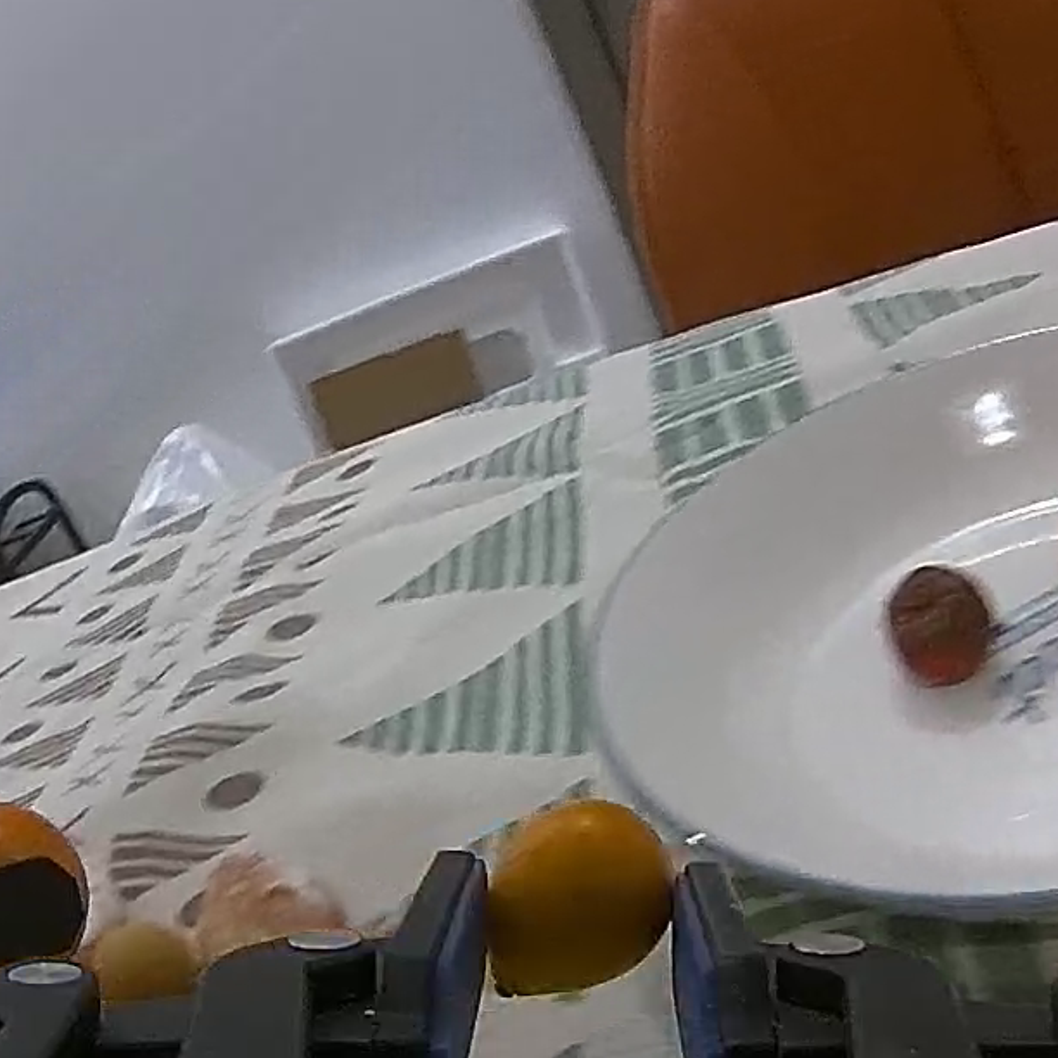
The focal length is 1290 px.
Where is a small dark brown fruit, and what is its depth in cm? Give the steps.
Location: (941, 624)
Opposite edges: (914, 572), (967, 678)
Span in pixels = √((967 - 914)² + (678 - 572)²) = 119 px
Physical span ≈ 2.6 cm
Depth = focal length × physical span / span in pixels = 1290 × 2.6 / 119 = 28.2 cm
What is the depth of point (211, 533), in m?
0.572
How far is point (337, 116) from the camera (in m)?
1.658
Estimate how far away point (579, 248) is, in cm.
172.2
